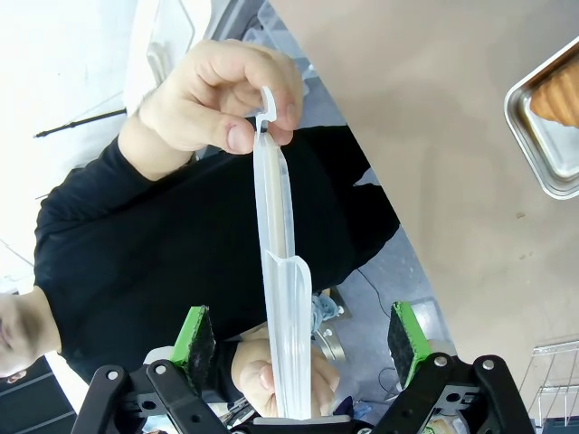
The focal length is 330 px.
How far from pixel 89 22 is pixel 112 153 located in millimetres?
1939

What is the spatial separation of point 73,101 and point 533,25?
2694 mm

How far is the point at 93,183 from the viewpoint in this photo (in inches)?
16.48

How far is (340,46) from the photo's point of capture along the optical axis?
0.46 metres

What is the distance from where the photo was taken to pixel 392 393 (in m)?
1.97

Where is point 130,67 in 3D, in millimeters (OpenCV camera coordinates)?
(-758, -721, 1319)

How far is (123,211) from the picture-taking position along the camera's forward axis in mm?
463

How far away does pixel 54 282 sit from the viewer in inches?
16.28

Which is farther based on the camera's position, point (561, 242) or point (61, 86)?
point (61, 86)

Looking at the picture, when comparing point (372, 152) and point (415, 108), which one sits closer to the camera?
point (415, 108)

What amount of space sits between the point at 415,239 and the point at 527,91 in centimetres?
28.2

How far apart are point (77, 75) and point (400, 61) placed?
2.35 m

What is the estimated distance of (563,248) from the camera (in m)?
0.30

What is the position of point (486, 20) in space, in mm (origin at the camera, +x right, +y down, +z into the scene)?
(228, -231, 281)

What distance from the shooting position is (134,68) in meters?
1.28

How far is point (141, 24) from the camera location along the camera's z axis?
106.8 centimetres

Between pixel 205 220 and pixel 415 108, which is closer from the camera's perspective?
pixel 415 108
